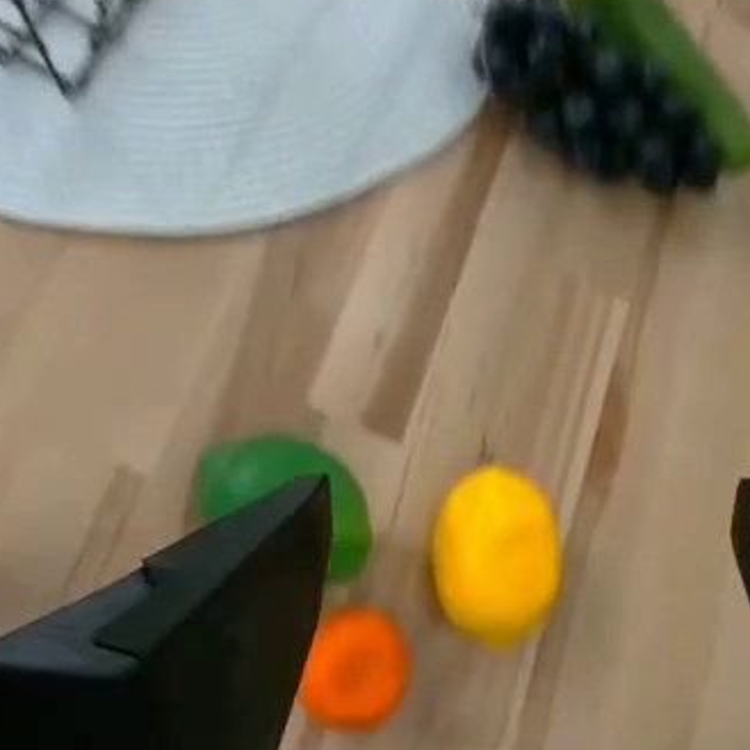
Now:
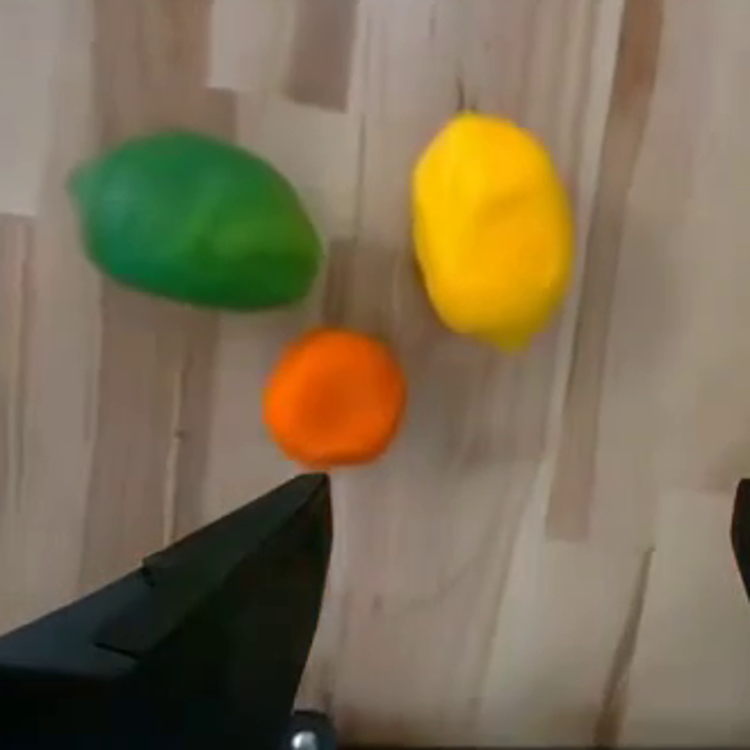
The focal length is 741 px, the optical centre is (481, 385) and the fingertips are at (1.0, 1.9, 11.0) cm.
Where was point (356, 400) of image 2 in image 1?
[375, 671]
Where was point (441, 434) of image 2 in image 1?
[420, 716]
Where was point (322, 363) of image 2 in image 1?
[353, 635]
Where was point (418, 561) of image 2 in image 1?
out of view
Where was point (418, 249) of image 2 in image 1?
[438, 557]
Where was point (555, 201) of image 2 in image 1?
[553, 541]
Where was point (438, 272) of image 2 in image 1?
[460, 577]
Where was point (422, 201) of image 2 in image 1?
[454, 521]
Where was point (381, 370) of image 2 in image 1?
[395, 649]
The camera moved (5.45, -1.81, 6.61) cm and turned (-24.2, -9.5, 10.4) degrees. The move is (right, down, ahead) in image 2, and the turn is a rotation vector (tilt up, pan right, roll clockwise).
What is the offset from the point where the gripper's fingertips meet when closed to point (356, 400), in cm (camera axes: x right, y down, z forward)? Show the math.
In image 1: (375, 671)
Lens distortion: small
Corrected for the turn = (375, 671) rotated by (24.2, 9.5, -10.4) degrees = (525, 348)
Parallax in x = 525 - 356 = 169 px
Pixels from centre = 525 - 481 = 44 px
Depth = (focal length · move right - pixels from centre · move ahead) / parallax = (741 · 5.45 - 44 · 6.61) / 169 = (4038.45 - 290.84) / 169 = 3747.61 / 169 = 22.2 cm
Right of the camera = (x - centre x) · depth / focal length = (356 - 481) · 22.2 / 741 = -3.7 cm
Down from the camera = (y - centre y) · depth / focal length = (400 - 385) · 22.2 / 741 = 0.4 cm
From the fingertips = (right, down, depth) - fingertips = (-3.7, 0.4, 22.2) - (1.0, 1.9, 11.0) = (-4.7, -1.5, 11.2) cm
If I closed now, would that point be between the fingertips? no
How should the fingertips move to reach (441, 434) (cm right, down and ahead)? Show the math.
In image 1: (420, 716)
Lens distortion: small
Corrected for the turn = (420, 716) rotated by (24.2, 9.5, -10.4) degrees = (573, 379)
Parallax in x = 573 - 441 = 132 px
Pixels from centre = 573 - 481 = 92 px
Depth = (focal length · move right - pixels from centre · move ahead) / parallax = (741 · 5.45 - 92 · 6.61) / 132 = (4038.45 - 608.12) / 132 = 3430.33 / 132 = 26.0 cm
Right of the camera = (x - centre x) · depth / focal length = (441 - 481) · 26.0 / 741 = -1.4 cm
Down from the camera = (y - centre y) · depth / focal length = (434 - 385) · 26.0 / 741 = 1.7 cm
From the fingertips = (right, down, depth) - fingertips = (-1.4, 1.7, 26.0) - (1.0, 1.9, 11.0) = (-2.4, -0.2, 15.0) cm
If I closed now, would that point be between the fingertips? no
